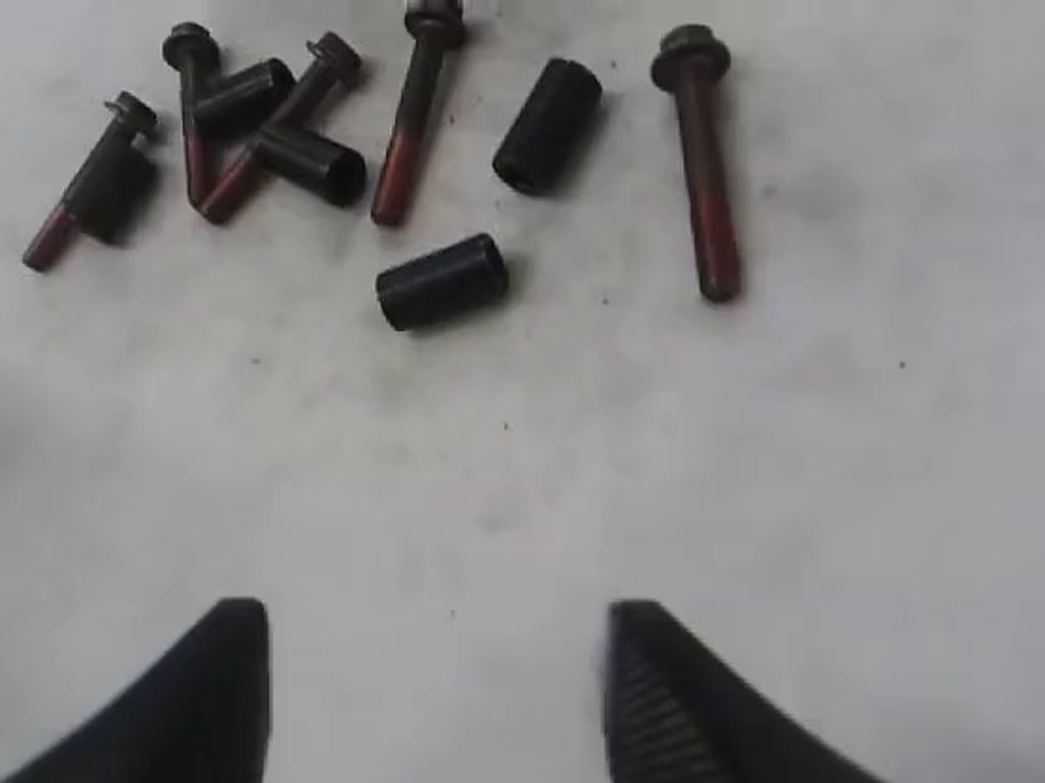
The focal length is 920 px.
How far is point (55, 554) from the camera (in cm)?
29.3
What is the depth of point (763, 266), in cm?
23.0
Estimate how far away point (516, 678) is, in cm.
21.9
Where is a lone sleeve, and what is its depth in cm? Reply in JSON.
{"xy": [443, 281], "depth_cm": 25.0}
